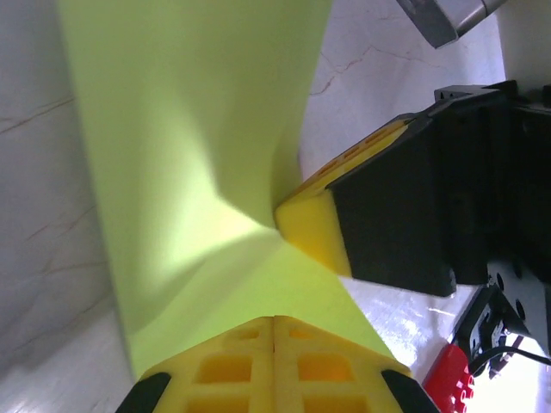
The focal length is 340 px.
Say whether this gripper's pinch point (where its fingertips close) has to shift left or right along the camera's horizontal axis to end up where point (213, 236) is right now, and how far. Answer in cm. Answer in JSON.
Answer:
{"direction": "left", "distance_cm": 2.2}

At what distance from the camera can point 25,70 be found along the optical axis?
0.279 feet

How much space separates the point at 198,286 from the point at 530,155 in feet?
0.37

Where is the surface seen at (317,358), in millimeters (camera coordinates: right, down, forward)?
(10, 32, 71)

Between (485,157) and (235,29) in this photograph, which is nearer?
(485,157)

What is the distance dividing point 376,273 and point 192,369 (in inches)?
2.96

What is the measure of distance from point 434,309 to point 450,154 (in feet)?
0.69

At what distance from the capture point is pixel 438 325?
279mm

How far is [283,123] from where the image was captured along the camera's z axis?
0.476 feet

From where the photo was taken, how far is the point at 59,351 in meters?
0.10

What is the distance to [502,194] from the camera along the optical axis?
0.343ft

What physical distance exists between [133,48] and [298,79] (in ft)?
0.24

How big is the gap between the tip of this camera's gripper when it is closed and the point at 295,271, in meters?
0.06

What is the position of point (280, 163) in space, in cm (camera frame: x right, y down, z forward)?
(0.4, -1.9, 14.6)

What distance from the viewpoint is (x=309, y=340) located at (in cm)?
7.6

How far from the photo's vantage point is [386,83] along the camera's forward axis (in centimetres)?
19.8

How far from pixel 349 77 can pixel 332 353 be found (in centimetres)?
14.5

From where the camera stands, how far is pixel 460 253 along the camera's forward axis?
112mm

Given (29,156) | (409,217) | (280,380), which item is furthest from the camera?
(409,217)

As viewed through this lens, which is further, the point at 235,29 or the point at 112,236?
the point at 235,29

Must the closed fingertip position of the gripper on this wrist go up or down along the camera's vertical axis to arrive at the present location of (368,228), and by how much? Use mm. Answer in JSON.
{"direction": "up", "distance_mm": 28}

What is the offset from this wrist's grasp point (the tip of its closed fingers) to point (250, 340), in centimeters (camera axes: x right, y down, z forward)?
(-0.5, -0.5, -1.6)

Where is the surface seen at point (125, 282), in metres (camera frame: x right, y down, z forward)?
(-0.046, 0.024, 0.106)

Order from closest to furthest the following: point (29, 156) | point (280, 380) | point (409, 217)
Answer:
point (280, 380) → point (29, 156) → point (409, 217)

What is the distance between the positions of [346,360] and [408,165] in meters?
0.06

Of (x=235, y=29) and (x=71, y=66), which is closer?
(x=71, y=66)

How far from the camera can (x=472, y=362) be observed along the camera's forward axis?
29.3cm
